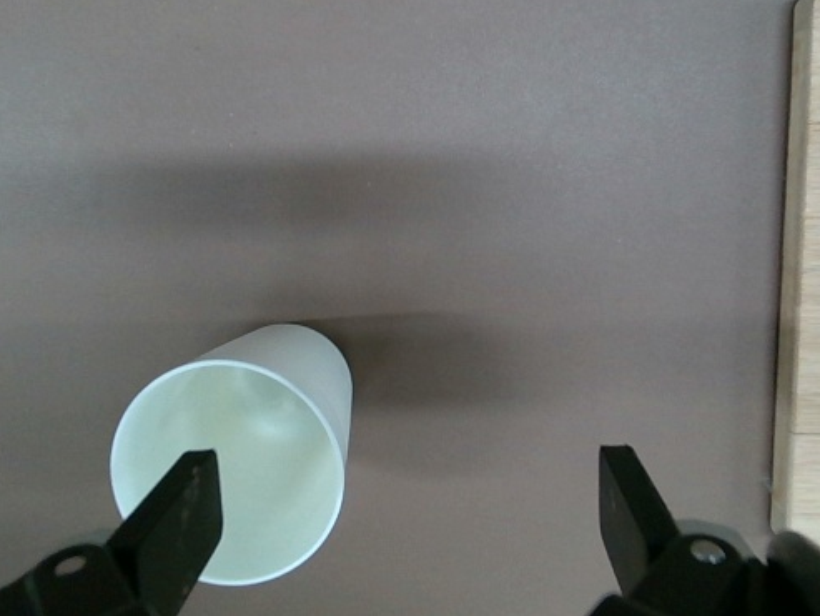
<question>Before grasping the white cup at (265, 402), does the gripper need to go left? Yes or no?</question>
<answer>yes</answer>
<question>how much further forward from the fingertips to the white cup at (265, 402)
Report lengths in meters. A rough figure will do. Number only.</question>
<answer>0.12</answer>
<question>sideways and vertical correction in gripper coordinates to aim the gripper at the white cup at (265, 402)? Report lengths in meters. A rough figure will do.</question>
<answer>left by 0.07; down by 0.03</answer>
